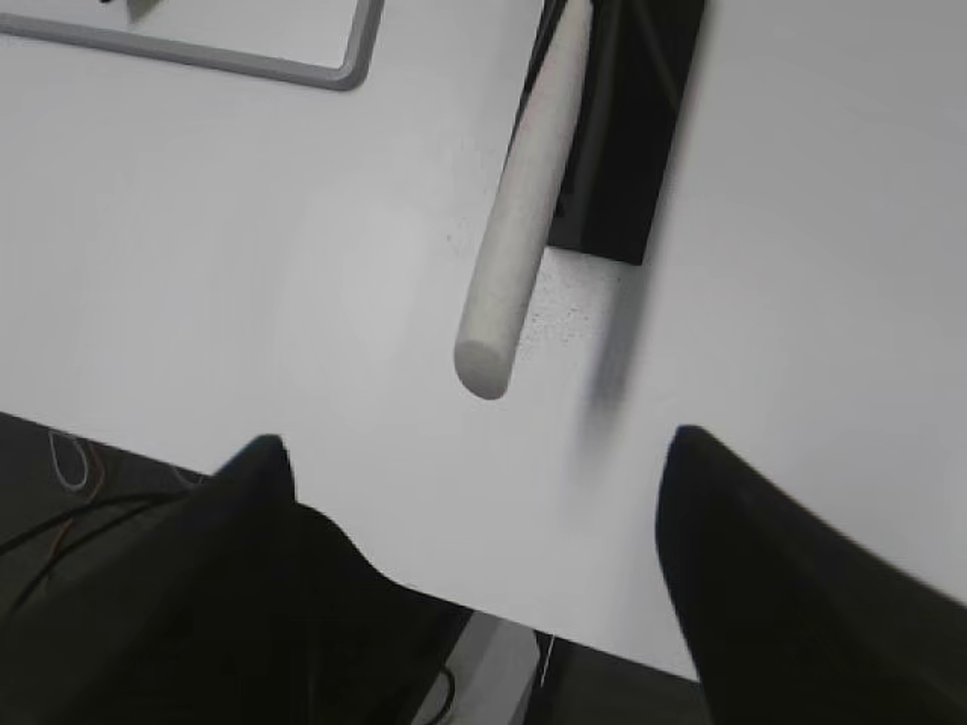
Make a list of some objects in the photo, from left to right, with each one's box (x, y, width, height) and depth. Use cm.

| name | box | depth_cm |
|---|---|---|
| gray-framed white board | [0, 0, 384, 91] | 39.1 |
| white cylindrical rod | [455, 0, 137, 400] | 22.5 |

